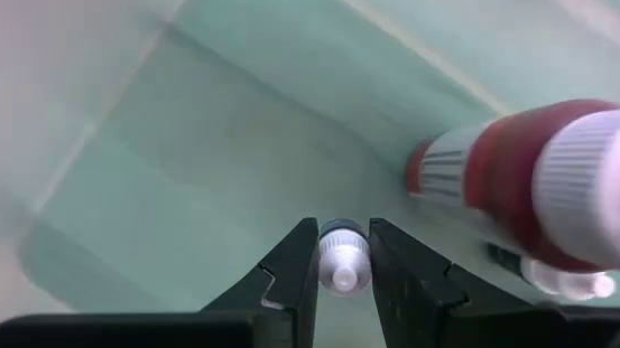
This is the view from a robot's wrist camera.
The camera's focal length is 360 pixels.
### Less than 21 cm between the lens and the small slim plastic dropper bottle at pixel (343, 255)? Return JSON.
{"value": true}

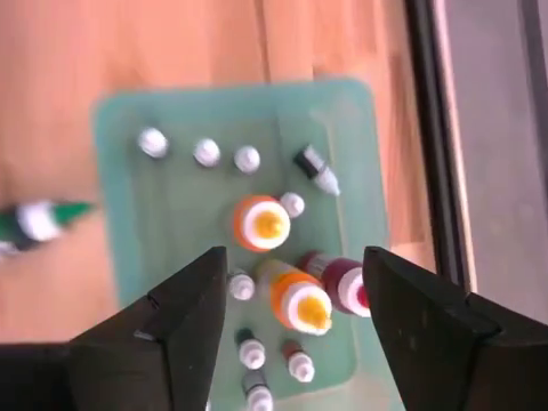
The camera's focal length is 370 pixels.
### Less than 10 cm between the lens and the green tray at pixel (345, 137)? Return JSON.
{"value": false}

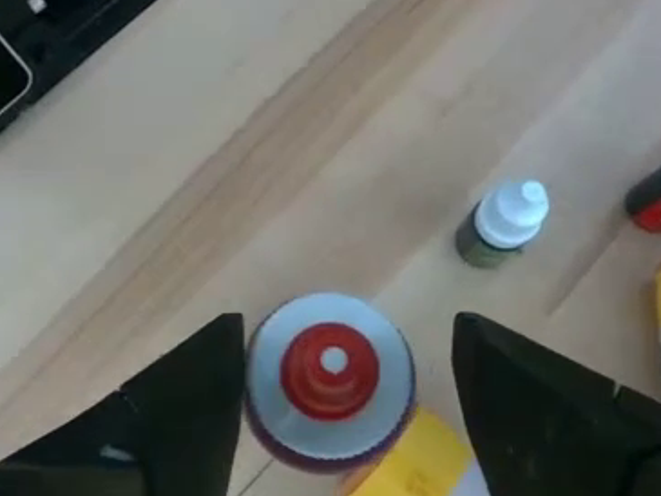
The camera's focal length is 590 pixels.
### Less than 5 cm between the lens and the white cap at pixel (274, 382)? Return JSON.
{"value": false}

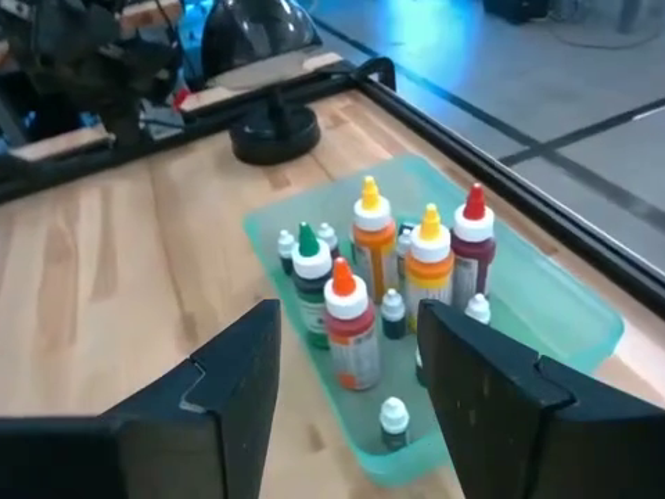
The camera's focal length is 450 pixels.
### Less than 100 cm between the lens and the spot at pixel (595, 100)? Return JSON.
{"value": false}

